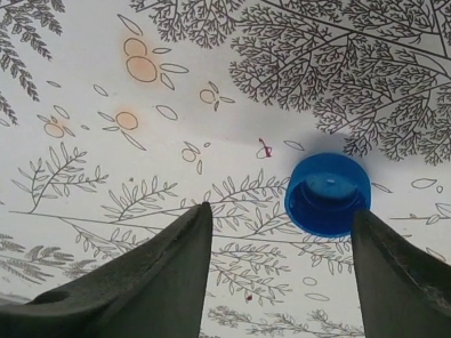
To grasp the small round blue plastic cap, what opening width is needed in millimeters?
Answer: 31 mm
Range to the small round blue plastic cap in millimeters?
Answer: 167 mm
